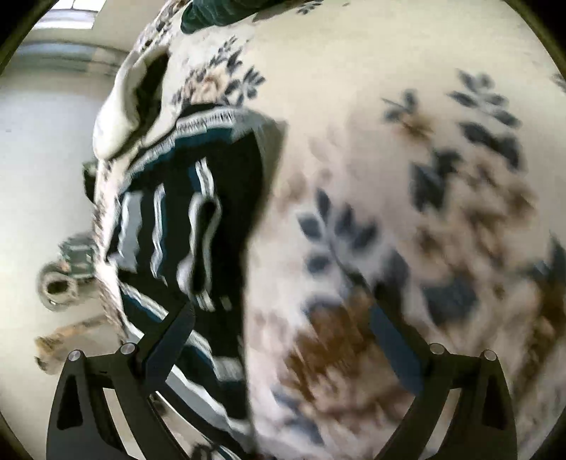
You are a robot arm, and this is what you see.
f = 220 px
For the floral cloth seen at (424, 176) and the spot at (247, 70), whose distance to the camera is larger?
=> spot at (247, 70)
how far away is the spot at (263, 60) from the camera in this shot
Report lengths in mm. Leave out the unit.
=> 190
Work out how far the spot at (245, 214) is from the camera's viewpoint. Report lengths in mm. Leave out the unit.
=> 197
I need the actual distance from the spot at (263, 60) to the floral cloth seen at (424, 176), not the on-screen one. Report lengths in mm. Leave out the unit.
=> 218
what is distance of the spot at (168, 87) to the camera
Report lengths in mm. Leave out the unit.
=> 325
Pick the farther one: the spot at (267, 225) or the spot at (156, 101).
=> spot at (156, 101)
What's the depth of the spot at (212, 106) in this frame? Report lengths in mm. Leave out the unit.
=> 226
